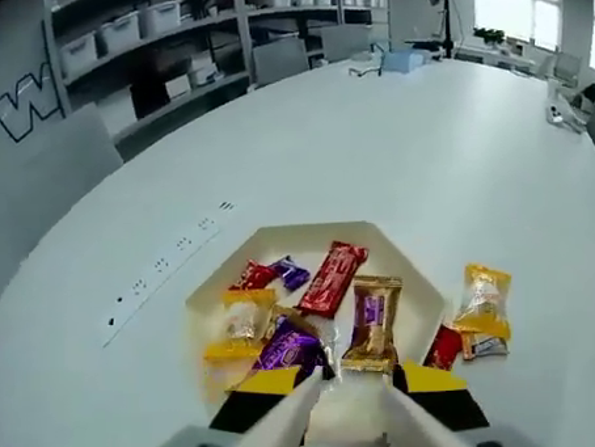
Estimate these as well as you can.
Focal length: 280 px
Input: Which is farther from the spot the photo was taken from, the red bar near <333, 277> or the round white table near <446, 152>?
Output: round white table
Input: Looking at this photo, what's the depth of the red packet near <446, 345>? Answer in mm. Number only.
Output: 169
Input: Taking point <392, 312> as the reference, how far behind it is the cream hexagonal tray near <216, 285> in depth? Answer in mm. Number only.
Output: 49
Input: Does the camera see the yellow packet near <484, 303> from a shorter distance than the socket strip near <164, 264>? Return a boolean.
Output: true
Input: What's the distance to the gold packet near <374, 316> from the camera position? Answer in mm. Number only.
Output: 190
